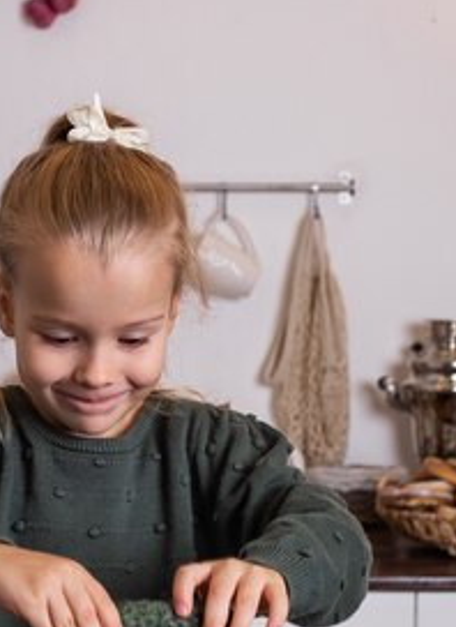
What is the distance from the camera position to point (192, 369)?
2.94 m

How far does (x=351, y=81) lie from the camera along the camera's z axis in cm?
296

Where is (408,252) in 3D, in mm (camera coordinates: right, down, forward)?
(308, -103, 2960)

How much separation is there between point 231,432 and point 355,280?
4.44ft

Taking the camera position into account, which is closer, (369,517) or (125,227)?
(125,227)

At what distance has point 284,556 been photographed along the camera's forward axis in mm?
1273

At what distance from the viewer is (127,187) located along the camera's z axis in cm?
144

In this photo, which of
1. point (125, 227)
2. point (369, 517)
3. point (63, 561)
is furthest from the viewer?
point (369, 517)

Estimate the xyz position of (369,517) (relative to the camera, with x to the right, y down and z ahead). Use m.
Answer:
(0.23, 0.33, 2.73)

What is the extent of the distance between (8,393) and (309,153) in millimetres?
1418

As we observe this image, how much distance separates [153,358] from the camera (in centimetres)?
142

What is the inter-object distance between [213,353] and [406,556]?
0.58m

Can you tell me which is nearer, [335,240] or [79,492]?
[79,492]

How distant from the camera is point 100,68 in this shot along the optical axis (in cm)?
292

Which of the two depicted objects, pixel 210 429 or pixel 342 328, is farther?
pixel 342 328

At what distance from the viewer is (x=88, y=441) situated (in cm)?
158

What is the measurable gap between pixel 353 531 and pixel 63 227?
0.35 metres

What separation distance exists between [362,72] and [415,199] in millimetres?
233

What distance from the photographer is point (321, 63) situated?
9.67 feet

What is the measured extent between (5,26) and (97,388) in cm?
161

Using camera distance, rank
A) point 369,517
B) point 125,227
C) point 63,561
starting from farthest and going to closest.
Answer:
1. point 369,517
2. point 125,227
3. point 63,561

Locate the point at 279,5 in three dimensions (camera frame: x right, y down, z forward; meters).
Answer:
(0.09, -0.52, 2.94)

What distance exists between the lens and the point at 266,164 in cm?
294
